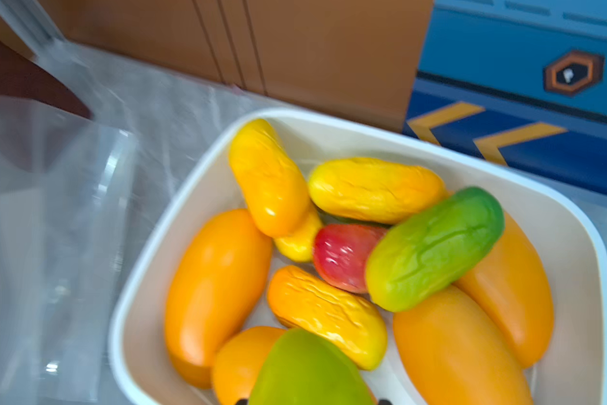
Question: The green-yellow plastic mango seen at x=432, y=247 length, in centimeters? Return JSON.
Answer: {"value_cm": 11.8}

